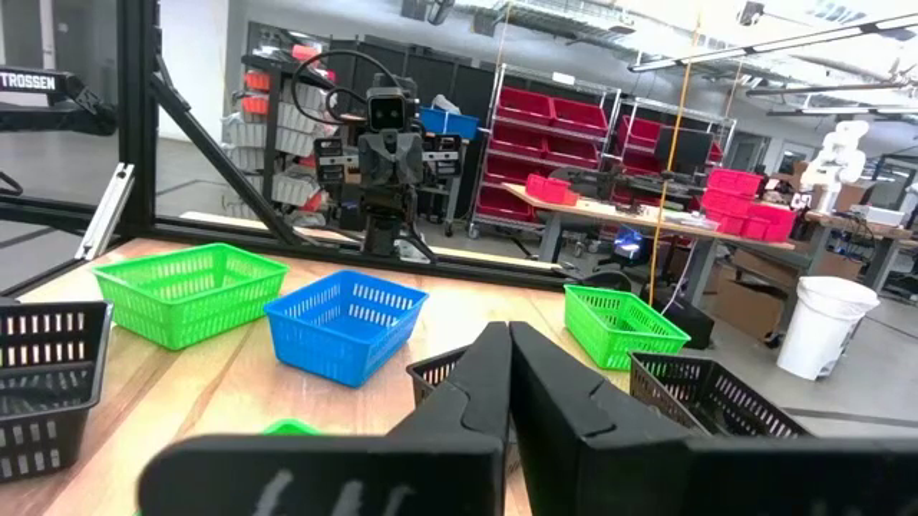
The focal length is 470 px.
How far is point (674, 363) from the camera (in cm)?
49.8
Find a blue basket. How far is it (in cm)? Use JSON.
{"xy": [330, 350], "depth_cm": 40.8}
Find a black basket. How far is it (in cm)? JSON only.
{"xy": [52, 331], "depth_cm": 36.1}
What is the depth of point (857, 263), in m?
3.521
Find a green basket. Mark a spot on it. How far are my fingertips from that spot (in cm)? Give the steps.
Where the fingertips would meet: pixel (507, 341), depth: about 10.9 cm
Green basket: pixel (600, 323), depth: about 54.9 cm
Ahead = object depth - fingertip depth = 54.9 - 10.9 = 44.0 cm
Right of the fingertips: about 15.3 cm
Down from the fingertips: about 5.3 cm
Total distance = sqrt(ahead^2 + right^2 + down^2) = sqrt(44.0^2 + 15.3^2 + 5.3^2) = 46.9 cm
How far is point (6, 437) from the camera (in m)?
0.251
